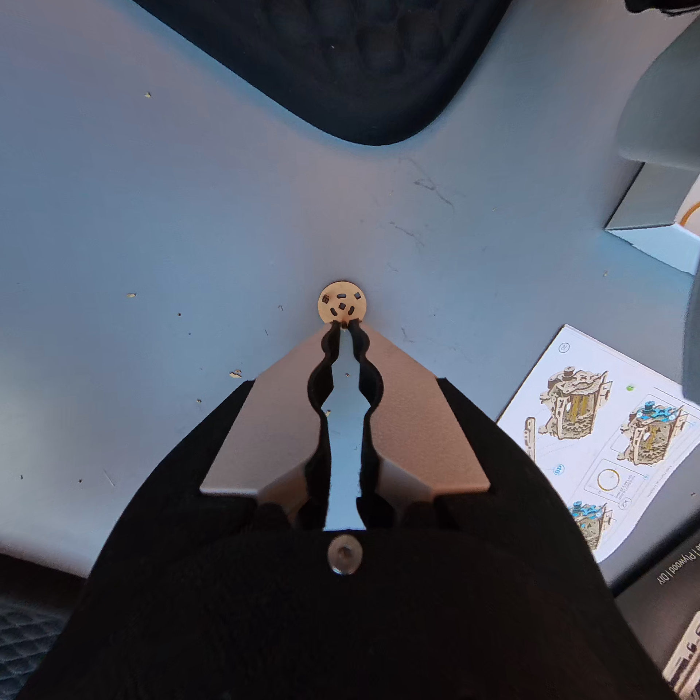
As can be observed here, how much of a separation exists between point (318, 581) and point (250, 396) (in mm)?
55

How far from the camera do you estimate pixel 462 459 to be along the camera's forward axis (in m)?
0.071

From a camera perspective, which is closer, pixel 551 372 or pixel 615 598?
pixel 551 372

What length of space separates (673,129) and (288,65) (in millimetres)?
122

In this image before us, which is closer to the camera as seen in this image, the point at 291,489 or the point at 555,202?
the point at 291,489

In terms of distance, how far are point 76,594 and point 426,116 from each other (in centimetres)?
35.9

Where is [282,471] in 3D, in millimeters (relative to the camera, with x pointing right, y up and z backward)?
(-16, -28, -68)

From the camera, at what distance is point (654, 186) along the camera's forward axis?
5.31 inches

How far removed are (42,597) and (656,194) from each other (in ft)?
1.381

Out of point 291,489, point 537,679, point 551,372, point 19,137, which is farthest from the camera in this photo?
point 551,372

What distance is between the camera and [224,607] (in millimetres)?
44

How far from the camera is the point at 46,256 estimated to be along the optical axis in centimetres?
14.4

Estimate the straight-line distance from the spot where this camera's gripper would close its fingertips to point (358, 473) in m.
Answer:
0.105

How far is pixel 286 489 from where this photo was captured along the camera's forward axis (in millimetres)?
67

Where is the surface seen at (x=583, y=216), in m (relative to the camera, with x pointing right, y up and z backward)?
(0.121, 0.069, -0.152)

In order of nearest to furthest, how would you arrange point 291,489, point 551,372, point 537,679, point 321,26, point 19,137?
point 537,679
point 291,489
point 321,26
point 19,137
point 551,372

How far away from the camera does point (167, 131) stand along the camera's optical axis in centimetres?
13.1

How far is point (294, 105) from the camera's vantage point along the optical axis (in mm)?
125

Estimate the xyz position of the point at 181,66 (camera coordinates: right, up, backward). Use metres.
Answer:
(-0.071, 0.119, -0.124)

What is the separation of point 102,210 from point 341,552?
6.97 inches

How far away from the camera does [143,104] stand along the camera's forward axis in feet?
0.416

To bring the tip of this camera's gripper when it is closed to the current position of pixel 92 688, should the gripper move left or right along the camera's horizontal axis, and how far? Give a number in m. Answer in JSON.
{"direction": "left", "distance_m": 0.031}

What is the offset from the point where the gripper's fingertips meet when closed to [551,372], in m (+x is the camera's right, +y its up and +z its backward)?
(0.125, -0.027, -0.026)

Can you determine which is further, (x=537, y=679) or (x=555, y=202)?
(x=555, y=202)

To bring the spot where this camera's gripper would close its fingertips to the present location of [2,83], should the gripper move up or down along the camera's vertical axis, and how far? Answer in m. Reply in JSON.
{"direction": "up", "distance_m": 0.097}

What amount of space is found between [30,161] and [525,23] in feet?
0.737

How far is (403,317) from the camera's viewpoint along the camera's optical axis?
16.4 centimetres
